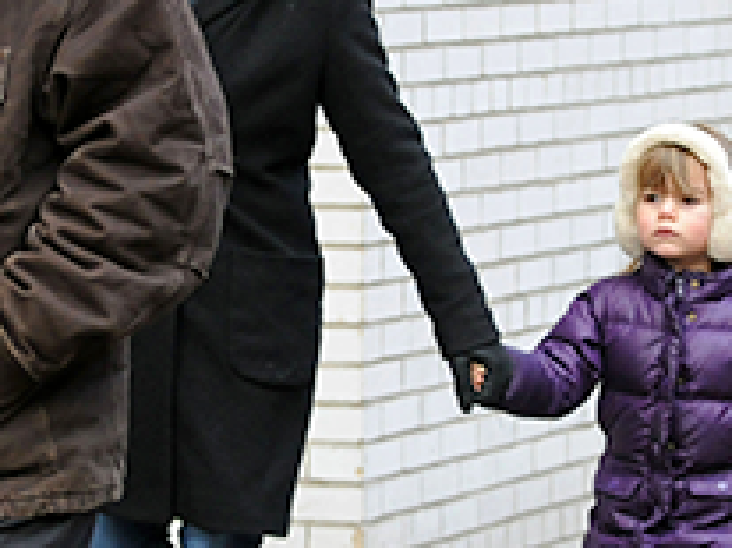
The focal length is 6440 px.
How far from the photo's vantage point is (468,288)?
11175mm

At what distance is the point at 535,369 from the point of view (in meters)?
11.1

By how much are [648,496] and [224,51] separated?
106cm

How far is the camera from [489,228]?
627 inches

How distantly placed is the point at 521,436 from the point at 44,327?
8.27m

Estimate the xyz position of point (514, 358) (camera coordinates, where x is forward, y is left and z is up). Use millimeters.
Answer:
(11062, -255, -146)

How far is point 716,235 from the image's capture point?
11181 mm

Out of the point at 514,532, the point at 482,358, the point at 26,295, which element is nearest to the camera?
the point at 26,295

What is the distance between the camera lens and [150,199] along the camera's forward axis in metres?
8.16

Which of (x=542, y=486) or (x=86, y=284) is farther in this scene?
(x=542, y=486)

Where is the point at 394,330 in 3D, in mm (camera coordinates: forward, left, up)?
(14899, -65, -131)

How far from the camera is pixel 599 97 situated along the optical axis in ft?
55.3

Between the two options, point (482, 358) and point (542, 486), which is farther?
point (542, 486)

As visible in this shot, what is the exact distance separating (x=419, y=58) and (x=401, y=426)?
0.87m

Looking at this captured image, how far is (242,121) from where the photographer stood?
11.1m

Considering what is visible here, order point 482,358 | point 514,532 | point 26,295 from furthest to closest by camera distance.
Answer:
point 514,532
point 482,358
point 26,295

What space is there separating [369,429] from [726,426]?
12.3 feet

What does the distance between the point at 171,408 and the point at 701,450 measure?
920 millimetres

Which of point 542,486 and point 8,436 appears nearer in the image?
point 8,436

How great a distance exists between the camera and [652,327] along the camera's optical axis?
36.8ft

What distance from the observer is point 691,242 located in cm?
1121

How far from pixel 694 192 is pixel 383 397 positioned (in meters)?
3.73

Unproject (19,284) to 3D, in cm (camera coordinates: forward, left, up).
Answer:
(803, 43, -1)
